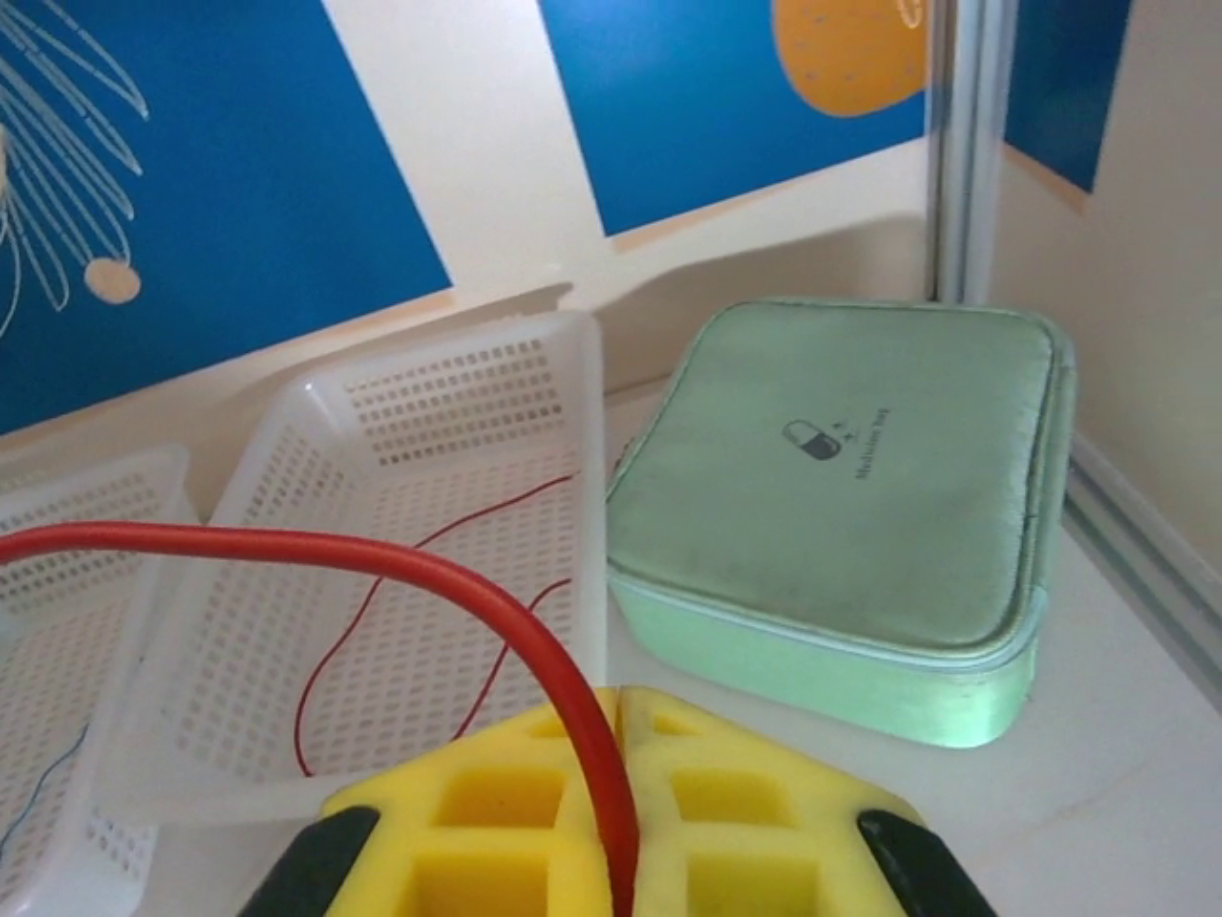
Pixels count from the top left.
Which is the more faraway one, the white basket or the mint pouch? Answer in a sentence.
Of the white basket and the mint pouch, the one sitting further away is the white basket.

What's the actual width across the mint pouch? A rough figure will do. Answer in a sentence.
To fit around the mint pouch, the fingers should spread 228 mm.

